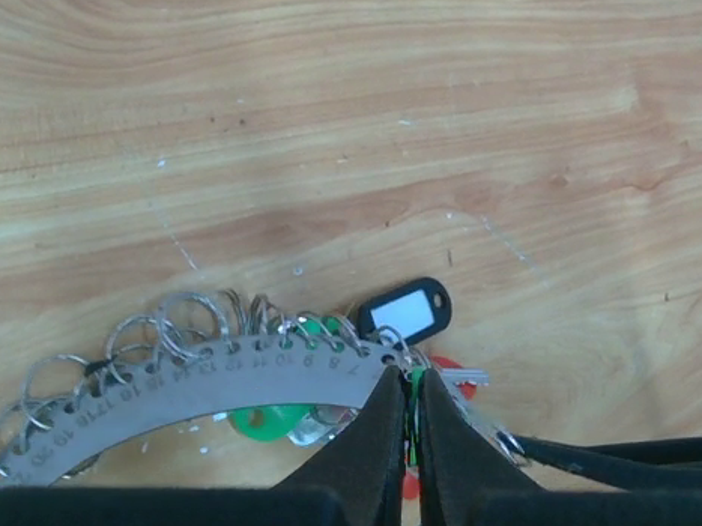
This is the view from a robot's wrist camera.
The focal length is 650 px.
**How far away from the viewer does the surface at <387, 140> sit in centimetres? Number only.**
25.3

**For the surface at <680, 263> and the surface at <175, 181>, which is farther from the camera?**
surface at <680, 263>

**For this image, determine the depth of the surface at <11, 21>. (Unit: centimetres) Number only.**
20.3

**distance camera the surface at <131, 196>
(Unit: centimetres) Number only.**
21.1

**Estimate the camera's range to the surface at <271, 250>. (Unit: centimetres) Number only.**
22.9

**What's the depth to the surface at <471, 265> in centimetres? Number only.**
26.4

